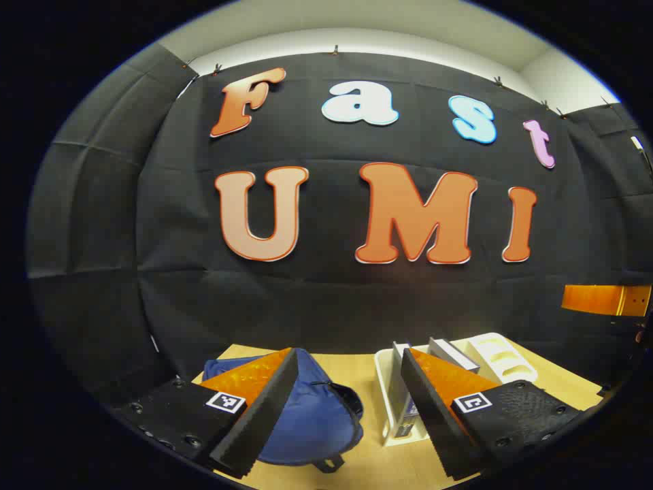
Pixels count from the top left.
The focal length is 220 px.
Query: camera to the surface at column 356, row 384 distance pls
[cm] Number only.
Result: 52.0
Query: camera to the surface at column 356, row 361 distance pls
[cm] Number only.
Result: 64.7
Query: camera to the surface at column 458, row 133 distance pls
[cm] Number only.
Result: 46.5
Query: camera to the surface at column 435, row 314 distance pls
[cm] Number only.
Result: 61.2
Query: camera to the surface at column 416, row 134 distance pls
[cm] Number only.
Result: 50.9
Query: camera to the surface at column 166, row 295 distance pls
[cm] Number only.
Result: 59.1
